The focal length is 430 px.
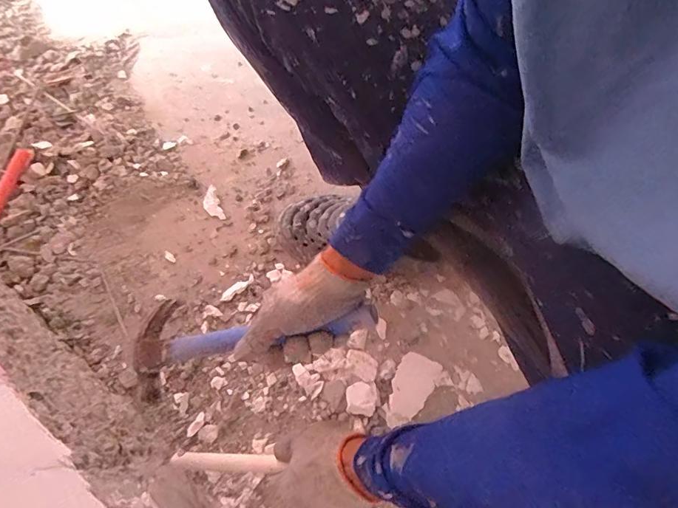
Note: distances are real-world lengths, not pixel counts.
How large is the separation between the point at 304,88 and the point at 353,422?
45.4 cm

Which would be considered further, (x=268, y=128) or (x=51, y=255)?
(x=268, y=128)

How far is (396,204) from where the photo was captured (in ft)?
1.273

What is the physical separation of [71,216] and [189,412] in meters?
0.431

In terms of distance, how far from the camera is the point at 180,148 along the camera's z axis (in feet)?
2.823

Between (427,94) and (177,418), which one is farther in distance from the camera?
(177,418)

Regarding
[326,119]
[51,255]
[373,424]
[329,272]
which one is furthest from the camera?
[51,255]

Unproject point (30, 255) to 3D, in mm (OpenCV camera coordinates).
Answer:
(-522, 3, 754)

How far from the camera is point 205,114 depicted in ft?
2.945

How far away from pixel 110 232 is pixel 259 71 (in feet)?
1.591

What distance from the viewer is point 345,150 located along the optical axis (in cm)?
51.4

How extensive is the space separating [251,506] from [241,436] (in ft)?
0.301

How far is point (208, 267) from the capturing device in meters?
0.750

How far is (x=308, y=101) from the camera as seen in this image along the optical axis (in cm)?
46.6

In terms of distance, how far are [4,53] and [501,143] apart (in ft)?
3.916

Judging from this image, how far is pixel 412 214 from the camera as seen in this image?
0.396 m

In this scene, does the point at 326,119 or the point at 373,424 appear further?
the point at 373,424

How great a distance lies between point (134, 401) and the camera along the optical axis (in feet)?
2.179

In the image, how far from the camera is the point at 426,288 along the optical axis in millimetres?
687

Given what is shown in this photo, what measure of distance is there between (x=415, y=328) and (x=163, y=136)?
628 mm

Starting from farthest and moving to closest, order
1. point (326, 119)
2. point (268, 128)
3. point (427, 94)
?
point (268, 128)
point (326, 119)
point (427, 94)

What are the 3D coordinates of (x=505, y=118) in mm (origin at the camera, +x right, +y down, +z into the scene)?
(143, -117, 358)

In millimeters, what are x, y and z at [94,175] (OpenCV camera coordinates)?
(-455, -147, 821)
